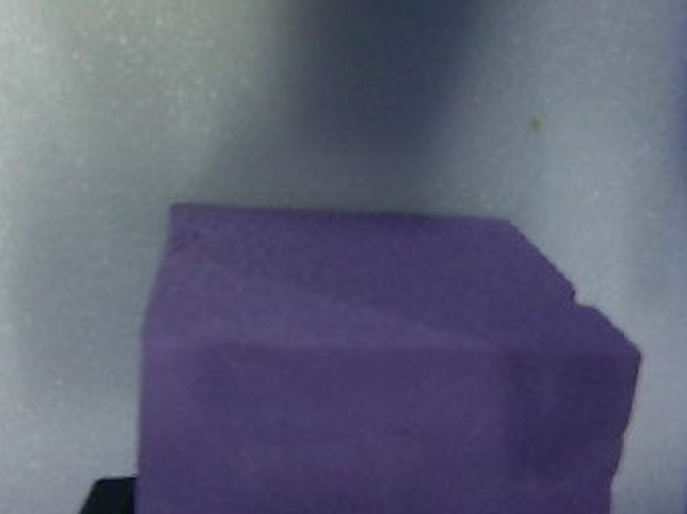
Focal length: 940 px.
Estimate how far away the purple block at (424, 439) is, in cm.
11.4
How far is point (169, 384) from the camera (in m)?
0.109
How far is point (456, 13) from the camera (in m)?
0.168
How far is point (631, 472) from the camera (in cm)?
19.4
